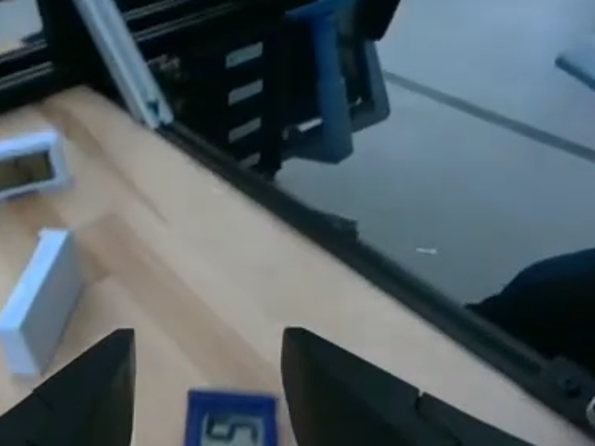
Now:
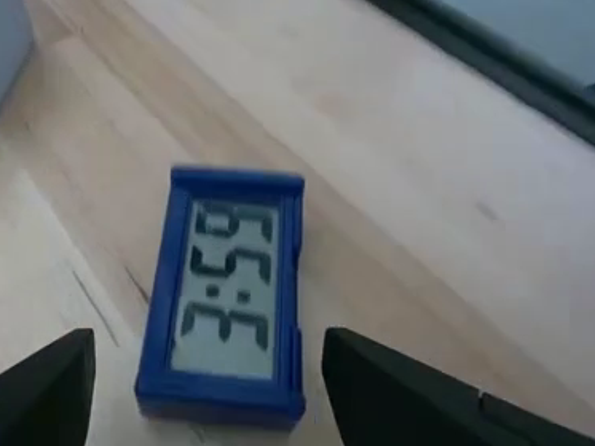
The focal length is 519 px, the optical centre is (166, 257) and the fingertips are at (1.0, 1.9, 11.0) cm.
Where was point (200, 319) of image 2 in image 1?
out of view
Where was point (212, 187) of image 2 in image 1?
[217, 403]
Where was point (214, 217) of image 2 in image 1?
[218, 426]
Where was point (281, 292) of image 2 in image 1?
out of view
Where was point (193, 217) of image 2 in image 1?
[204, 426]
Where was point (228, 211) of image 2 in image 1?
[228, 420]
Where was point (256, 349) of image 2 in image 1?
out of view
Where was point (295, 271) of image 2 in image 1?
out of view
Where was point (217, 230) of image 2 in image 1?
[221, 436]
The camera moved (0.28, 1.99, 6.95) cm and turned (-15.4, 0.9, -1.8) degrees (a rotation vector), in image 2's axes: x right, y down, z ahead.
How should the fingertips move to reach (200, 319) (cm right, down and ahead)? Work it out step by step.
Match in image 1: out of view, so can't triangulate
Estimated depth ≈ 11.6 cm
Right of the camera = (x - centre x) · depth / focal length = (200 - 166) · 11.6 / 519 = 0.8 cm
Down from the camera = (y - centre y) · depth / focal length = (319 - 257) · 11.6 / 519 = 1.4 cm
Offset = (right, down, depth) - fingertips = (0.8, 1.4, 11.6) - (1.0, 1.9, 11.0) = (-0.2, -0.5, 0.6) cm
Between the fingers? maybe
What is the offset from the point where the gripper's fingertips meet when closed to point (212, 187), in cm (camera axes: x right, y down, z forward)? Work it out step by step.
Match in image 1: (217, 403)
Lens distortion: small
With the camera's turn undone = (217, 403) rotated by (15.4, -0.9, 1.8) degrees = (205, 261)
Parallax in y = 261 - 187 = 74 px
Pixels from centre = 261 - 257 = 4 px
Depth = (focal length · move down - pixels from centre · move ahead) / parallax = (519 · 1.99 - 4 · 6.95) / 74 = (1032.81 - 27.8) / 74 = 1005.01 / 74 = 13.6 cm
Right of the camera = (x - centre x) · depth / focal length = (212 - 166) · 13.6 / 519 = 1.2 cm
Down from the camera = (y - centre y) · depth / focal length = (187 - 257) · 13.6 / 519 = -1.8 cm
Offset = (right, down, depth) - fingertips = (1.2, -1.8, 13.6) - (1.0, 1.9, 11.0) = (0.2, -3.7, 2.6) cm
Between the fingers? no
